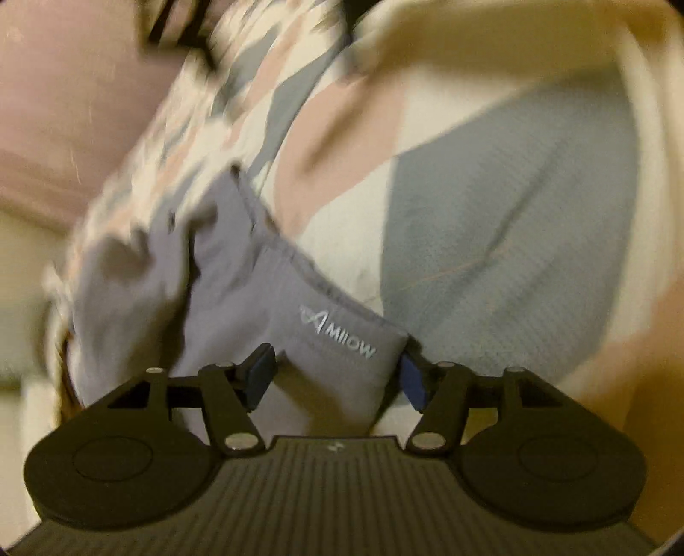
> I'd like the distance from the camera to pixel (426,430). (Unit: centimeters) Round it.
6 cm
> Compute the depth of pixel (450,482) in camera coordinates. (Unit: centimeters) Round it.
5 cm
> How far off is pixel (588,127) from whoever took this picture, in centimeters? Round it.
8 cm
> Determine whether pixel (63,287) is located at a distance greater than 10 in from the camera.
yes
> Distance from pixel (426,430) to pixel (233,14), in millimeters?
1069 mm
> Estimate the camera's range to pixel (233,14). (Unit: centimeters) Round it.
69 cm
